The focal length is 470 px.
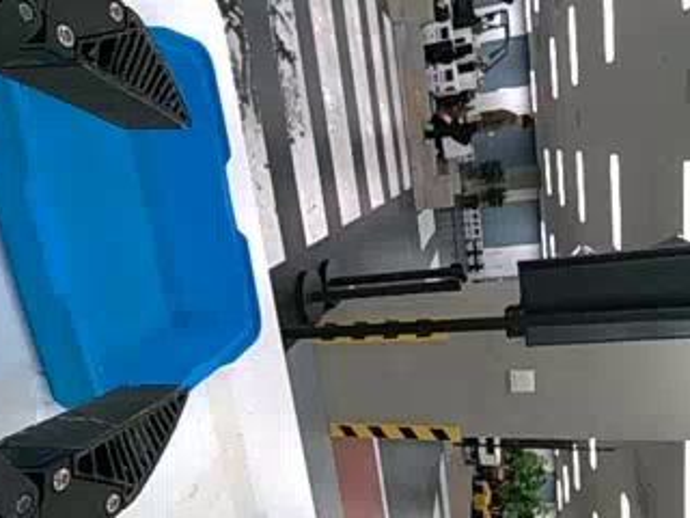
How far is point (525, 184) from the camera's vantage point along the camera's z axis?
10.228 m

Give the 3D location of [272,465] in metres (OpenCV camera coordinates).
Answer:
(-0.105, 0.301, 0.682)

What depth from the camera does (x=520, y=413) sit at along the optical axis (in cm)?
252.9

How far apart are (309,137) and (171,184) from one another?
2.636m

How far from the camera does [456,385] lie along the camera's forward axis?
2.604 metres

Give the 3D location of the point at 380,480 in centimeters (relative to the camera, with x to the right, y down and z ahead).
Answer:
(28.8, 179.1, 376.2)

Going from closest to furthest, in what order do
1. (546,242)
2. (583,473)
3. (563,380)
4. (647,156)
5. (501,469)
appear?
1. (563,380)
2. (647,156)
3. (583,473)
4. (501,469)
5. (546,242)

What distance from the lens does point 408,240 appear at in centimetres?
606.5

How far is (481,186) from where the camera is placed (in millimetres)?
10346

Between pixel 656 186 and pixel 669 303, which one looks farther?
pixel 656 186

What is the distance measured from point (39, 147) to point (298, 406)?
7.601 feet

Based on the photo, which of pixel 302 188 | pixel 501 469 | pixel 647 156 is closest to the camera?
pixel 302 188

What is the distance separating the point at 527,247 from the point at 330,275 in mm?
8313

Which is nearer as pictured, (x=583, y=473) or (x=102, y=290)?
(x=102, y=290)

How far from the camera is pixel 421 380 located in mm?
2660

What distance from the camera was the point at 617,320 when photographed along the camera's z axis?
5.209 ft

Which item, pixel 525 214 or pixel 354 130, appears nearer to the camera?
pixel 354 130

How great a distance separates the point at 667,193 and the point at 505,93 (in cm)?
620.8

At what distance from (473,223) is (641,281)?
30.044ft

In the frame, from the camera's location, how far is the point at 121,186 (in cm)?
46.1

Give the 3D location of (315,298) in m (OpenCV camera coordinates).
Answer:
(-0.171, 0.236, 2.771)

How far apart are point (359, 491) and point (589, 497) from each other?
5.672m

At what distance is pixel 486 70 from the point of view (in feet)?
31.607
